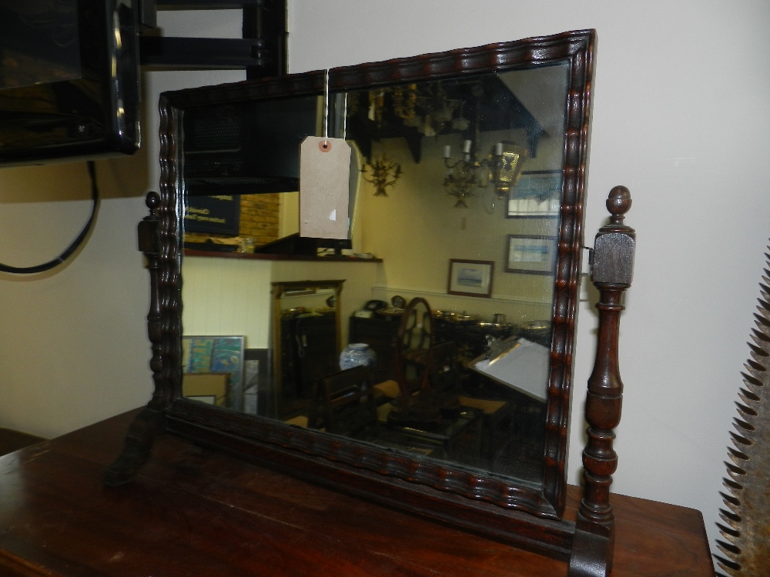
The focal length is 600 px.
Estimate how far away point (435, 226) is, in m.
0.597
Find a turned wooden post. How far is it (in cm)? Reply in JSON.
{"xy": [154, 330], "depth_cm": 74.0}
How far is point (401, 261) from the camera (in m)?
0.617
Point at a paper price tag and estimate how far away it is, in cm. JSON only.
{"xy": [324, 187], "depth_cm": 62.0}
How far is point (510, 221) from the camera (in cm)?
56.4
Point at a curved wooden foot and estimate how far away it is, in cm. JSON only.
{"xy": [135, 447], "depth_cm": 70.7}
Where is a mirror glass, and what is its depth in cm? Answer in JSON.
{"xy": [392, 267], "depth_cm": 62.3}
